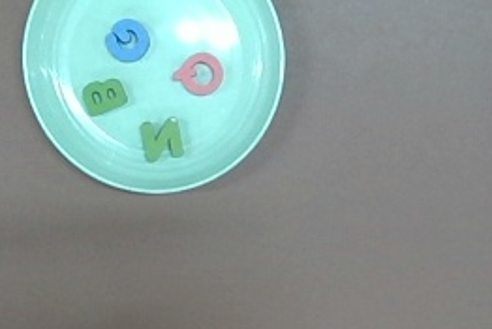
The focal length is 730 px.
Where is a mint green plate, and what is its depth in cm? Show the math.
Position in the image: (154, 59)
Opposite edges: (23, 59), (284, 59)
Span in the image = 284 - 23 = 261 px
Actual span ≈ 19.7 cm
Depth = focal length × actual span / span in the image = 730 × 19.7 / 261 = 55.1 cm
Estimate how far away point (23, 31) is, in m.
0.567
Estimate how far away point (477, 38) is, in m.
0.565
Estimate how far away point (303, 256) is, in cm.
60.3
